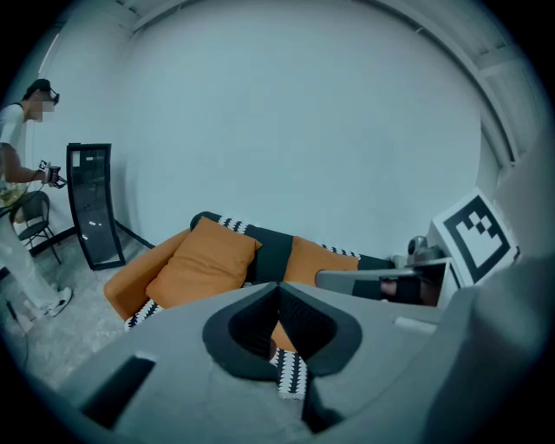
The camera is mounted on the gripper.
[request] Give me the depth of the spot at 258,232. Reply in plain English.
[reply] The range from the camera to the spot at 258,232 is 75.4 centimeters.
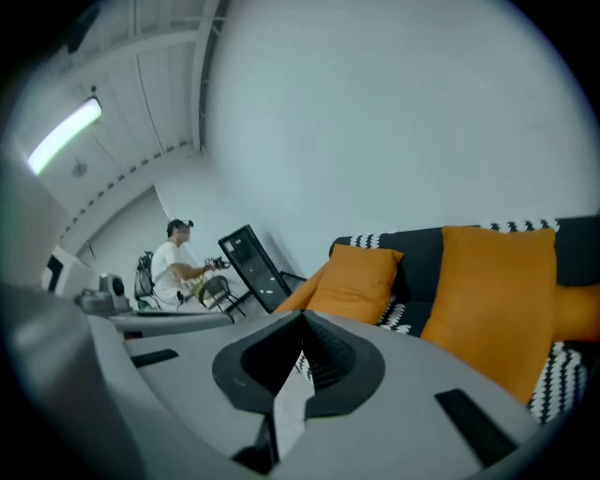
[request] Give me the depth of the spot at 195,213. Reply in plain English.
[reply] The range from the camera to the spot at 195,213 is 197.1 centimeters.
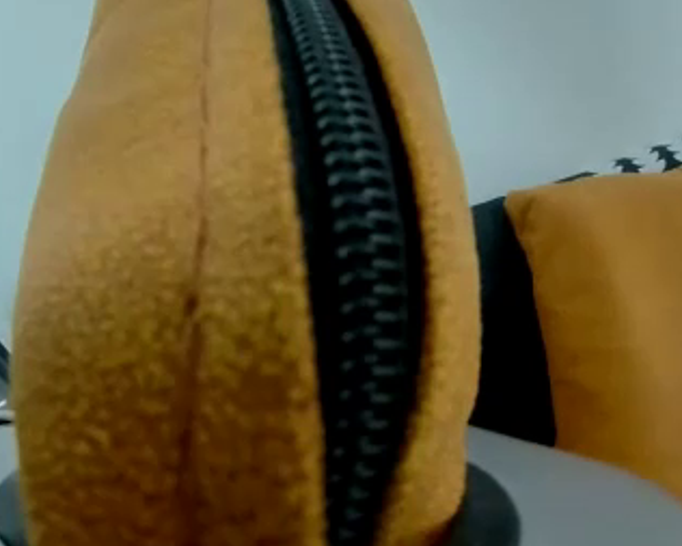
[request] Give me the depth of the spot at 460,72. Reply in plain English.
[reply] The range from the camera to the spot at 460,72 is 39.0 centimeters.
